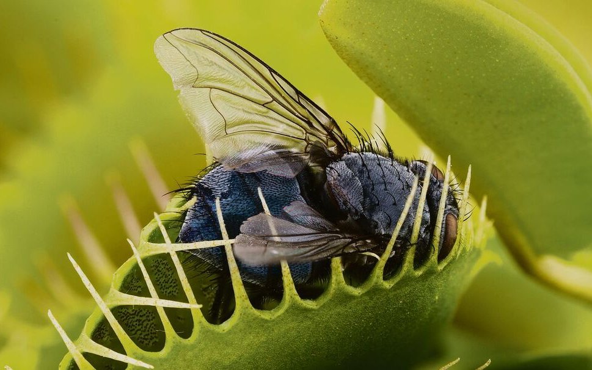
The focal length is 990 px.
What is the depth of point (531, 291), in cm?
4.9
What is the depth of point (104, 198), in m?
0.047
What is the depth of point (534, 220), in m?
0.043
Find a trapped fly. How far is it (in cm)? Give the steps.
Location: (289, 170)
Endpoints: (154, 48), (440, 258)
Apparent size = √((440 - 154)² + (258 - 48)²) = 355 px
True size ≈ 1.4 cm
Depth = focal length × true size / apparent size = 990 × 1.4 / 355 = 3.9 cm
